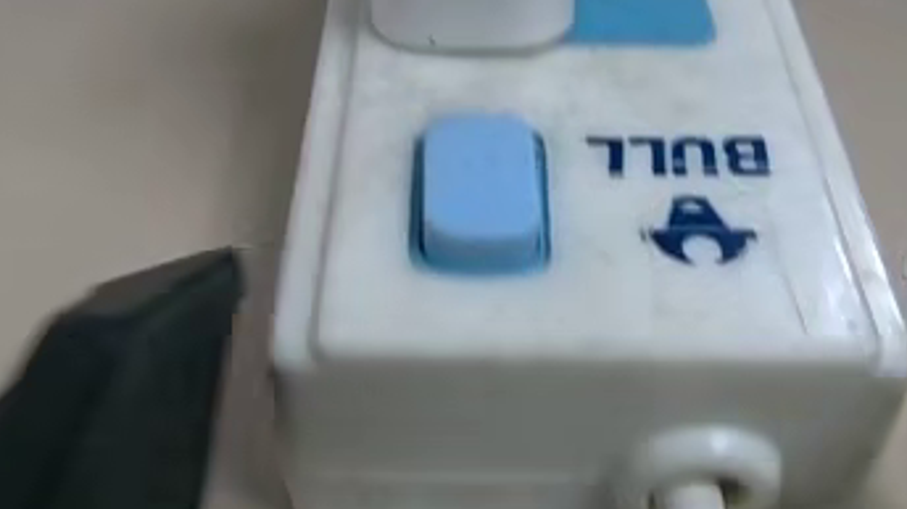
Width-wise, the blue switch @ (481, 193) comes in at twelve millimetres.
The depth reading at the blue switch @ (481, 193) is ninety-nine millimetres.
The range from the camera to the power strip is ninety-seven millimetres.
